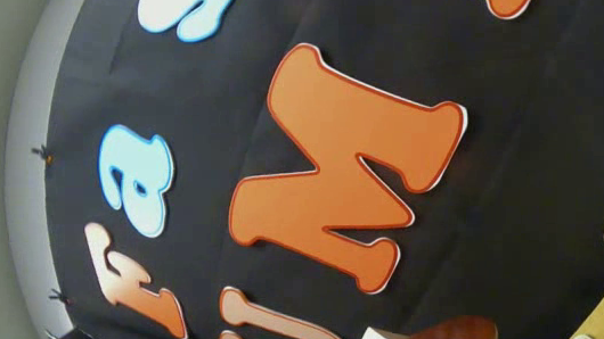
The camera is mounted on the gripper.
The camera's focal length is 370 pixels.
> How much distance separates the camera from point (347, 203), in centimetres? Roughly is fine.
57 cm
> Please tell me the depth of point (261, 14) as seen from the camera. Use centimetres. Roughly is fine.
55 cm
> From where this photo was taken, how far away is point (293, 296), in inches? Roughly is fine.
26 in
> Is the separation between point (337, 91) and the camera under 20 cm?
No
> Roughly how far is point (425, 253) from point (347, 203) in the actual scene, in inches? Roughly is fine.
6 in
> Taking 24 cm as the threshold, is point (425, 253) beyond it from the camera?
Yes
